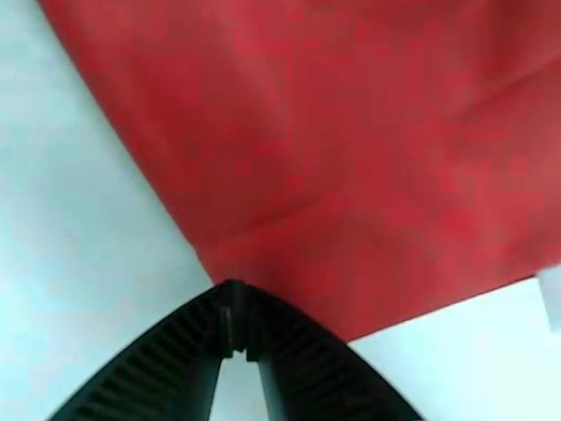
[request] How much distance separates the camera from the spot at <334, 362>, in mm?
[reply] 96
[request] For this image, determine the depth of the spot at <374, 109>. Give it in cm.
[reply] 13.5
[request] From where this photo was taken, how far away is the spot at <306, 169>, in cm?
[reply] 14.1
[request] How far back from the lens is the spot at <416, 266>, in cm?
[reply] 15.3
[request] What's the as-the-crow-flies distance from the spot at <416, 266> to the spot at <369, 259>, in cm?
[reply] 1.5
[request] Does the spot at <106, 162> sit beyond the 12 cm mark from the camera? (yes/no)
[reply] yes
